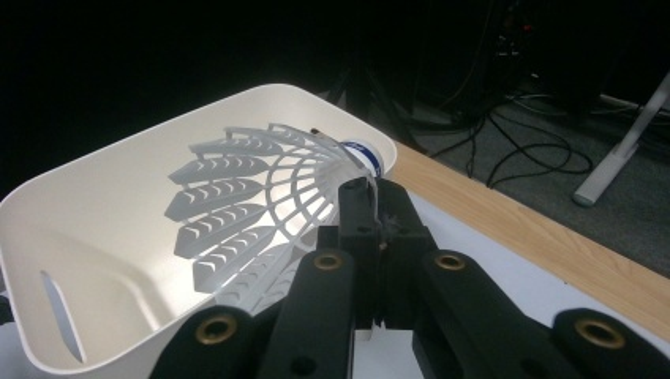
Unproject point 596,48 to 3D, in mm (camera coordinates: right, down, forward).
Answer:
(998, -534, 1297)

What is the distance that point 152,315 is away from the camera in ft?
1.082

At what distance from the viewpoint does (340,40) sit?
1.516m

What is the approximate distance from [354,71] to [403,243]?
1.510 m

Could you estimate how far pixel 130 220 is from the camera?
0.327m

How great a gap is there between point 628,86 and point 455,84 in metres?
0.880

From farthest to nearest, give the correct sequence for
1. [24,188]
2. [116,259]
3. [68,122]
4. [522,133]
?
1. [522,133]
2. [68,122]
3. [116,259]
4. [24,188]

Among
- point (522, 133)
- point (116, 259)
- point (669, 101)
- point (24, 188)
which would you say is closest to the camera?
point (24, 188)

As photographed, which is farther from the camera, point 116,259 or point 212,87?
point 212,87

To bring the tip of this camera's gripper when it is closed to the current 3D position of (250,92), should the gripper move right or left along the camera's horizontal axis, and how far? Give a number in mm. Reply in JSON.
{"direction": "left", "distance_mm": 92}

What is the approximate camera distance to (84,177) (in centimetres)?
27.9

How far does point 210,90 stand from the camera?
4.191 ft

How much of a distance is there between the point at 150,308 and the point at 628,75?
207.2 cm

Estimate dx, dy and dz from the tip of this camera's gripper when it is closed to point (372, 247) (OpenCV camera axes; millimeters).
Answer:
(0, 7, -33)

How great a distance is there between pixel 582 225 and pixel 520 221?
39.53 inches

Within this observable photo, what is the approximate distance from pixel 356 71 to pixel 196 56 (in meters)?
0.653

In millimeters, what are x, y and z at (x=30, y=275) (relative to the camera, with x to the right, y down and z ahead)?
(-200, 58, 226)

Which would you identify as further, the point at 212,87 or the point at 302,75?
the point at 302,75

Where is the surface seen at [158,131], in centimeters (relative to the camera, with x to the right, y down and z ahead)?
(-15.6, -5.0, 30.5)

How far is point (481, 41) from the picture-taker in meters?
1.251

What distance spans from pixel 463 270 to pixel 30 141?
130.9 centimetres

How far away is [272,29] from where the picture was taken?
131.1 centimetres

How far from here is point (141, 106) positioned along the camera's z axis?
3.748ft

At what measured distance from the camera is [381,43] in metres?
1.388

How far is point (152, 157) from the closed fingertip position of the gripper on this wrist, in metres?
0.268

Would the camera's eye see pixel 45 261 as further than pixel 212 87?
No

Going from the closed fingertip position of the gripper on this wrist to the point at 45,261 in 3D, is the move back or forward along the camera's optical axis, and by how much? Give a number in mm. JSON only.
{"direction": "forward", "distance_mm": 142}
